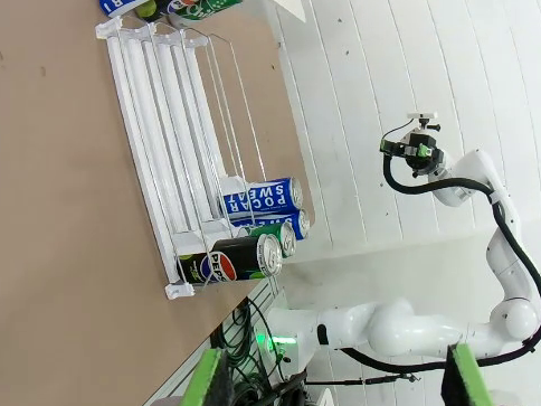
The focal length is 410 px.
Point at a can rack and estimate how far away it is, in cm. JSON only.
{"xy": [184, 179], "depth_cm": 58.9}
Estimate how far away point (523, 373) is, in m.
1.954
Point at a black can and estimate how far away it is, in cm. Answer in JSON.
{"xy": [241, 257], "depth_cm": 49.1}
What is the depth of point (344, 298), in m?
2.243
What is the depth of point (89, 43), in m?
0.434
